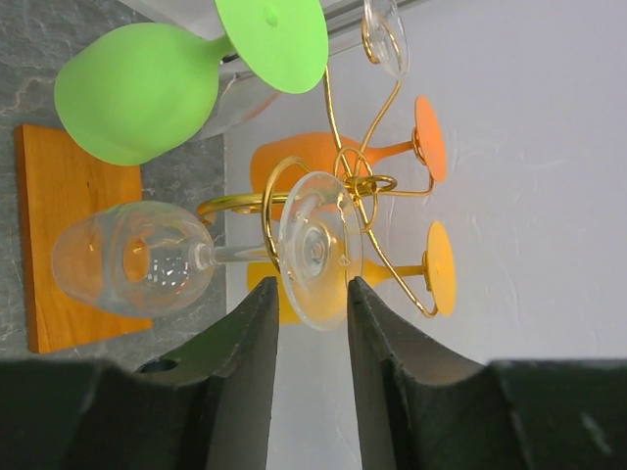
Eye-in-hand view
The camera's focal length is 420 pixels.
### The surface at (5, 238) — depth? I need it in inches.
Around 15.2 in.

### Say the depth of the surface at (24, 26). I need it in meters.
It's roughly 0.417 m from the lens.

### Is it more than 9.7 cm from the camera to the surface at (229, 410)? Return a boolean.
false

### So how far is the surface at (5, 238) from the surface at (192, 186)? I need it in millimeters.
Roughly 236 mm in a straight line.

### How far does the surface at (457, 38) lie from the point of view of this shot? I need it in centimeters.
Maybe 50.7 cm.

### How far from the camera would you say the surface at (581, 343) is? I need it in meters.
That's 0.412 m.

